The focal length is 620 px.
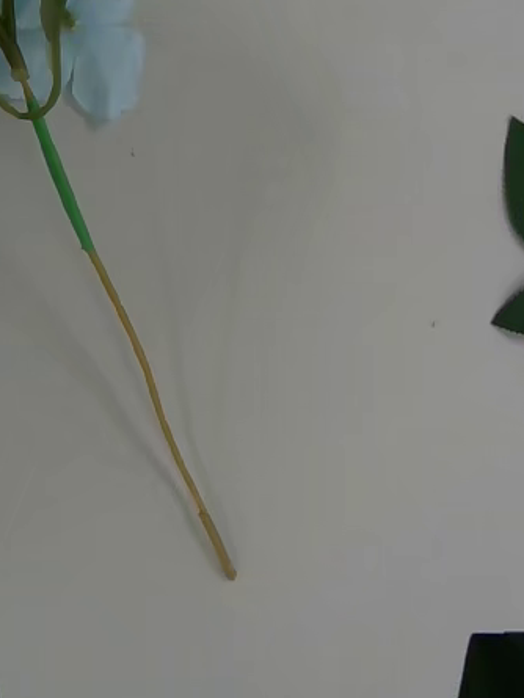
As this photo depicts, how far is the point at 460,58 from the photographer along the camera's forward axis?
294mm

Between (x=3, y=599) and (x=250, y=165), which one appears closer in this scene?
(x=3, y=599)

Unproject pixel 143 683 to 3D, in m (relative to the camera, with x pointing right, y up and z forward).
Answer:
(-0.049, -0.140, 0.253)

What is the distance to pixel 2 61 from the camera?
0.665 ft

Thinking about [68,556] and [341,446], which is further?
[341,446]

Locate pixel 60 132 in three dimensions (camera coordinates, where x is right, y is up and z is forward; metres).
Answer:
(-0.072, 0.078, 0.216)

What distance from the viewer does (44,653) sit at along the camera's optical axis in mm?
232

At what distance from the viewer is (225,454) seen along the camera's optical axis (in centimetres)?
25.9

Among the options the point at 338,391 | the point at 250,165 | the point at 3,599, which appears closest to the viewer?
the point at 3,599

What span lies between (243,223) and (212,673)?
0.195 metres

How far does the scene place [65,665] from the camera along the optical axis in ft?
0.777

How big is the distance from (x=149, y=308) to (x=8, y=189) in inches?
2.63

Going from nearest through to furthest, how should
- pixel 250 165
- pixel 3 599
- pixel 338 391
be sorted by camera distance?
pixel 3 599
pixel 250 165
pixel 338 391

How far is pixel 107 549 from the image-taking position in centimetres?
24.0

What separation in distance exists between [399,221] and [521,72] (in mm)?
104

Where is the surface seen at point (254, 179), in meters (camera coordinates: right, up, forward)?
(-0.003, 0.069, 0.252)

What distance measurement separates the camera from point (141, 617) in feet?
0.819

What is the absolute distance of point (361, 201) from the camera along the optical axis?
0.277 m

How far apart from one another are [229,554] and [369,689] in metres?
0.114

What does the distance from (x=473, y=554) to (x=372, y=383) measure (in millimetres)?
117

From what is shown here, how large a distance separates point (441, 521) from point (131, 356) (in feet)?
0.604

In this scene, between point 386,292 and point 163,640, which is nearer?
point 163,640

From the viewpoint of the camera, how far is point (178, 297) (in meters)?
0.243
